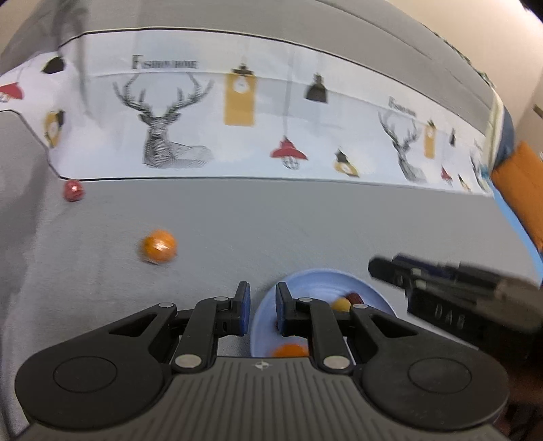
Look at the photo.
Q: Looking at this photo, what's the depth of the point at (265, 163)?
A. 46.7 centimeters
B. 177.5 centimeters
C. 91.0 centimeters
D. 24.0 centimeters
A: A
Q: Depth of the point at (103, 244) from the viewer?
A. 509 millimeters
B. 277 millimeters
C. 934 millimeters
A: B
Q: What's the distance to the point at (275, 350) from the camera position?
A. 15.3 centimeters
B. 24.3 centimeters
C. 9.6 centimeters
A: B
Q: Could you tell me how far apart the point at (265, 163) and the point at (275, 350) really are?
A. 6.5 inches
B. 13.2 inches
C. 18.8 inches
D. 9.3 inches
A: B
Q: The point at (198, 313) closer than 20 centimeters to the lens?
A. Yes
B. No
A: A
